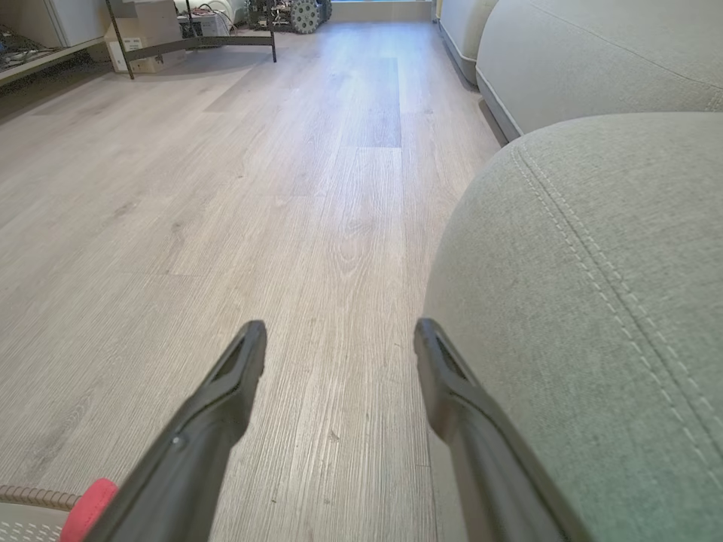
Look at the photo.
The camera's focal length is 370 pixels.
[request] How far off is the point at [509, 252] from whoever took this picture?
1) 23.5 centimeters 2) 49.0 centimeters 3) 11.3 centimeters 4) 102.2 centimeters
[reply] 1
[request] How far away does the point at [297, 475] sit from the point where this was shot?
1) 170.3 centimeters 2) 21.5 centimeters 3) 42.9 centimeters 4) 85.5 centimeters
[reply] 3
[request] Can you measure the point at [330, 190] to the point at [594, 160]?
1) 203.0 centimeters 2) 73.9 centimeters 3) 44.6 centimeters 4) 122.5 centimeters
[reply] 2
